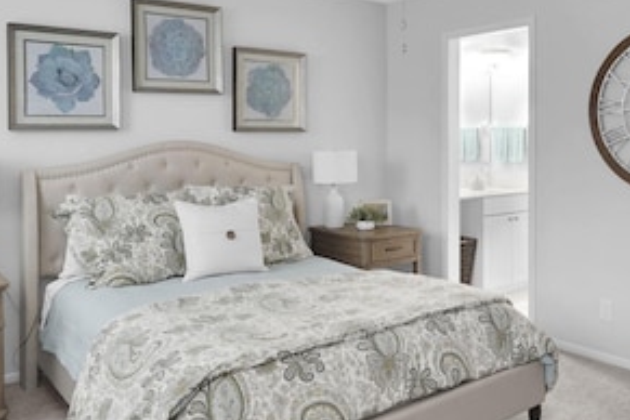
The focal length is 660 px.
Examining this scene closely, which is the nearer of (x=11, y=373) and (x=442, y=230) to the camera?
(x=11, y=373)

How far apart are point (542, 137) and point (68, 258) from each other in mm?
2841

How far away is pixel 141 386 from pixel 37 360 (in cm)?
179

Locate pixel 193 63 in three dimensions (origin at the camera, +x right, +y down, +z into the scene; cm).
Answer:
(-77, -96, 431)

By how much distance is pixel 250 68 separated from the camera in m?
4.55

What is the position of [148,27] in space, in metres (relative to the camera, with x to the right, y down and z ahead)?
(-1.02, -1.14, 4.12)

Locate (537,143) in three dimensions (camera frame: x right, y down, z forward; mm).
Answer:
(1442, -426, 4073)

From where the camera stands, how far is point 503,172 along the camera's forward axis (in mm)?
6439

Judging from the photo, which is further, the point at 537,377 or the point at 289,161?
the point at 289,161

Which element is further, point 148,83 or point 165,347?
point 148,83

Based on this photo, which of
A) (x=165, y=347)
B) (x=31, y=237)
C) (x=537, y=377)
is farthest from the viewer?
(x=31, y=237)

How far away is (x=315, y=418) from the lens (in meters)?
2.28

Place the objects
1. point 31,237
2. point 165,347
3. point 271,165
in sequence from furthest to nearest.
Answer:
point 271,165
point 31,237
point 165,347

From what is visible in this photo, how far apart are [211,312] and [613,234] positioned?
2.36 metres

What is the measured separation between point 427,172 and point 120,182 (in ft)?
7.24

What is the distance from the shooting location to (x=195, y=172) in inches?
170

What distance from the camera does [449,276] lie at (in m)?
4.93

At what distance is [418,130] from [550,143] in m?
1.24

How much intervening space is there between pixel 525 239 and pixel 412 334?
3622mm

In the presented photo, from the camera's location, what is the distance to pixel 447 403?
2.64 m

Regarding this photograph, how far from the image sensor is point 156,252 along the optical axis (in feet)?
11.6

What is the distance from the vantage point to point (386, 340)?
8.34 ft

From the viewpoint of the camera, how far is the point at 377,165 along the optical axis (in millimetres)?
5314
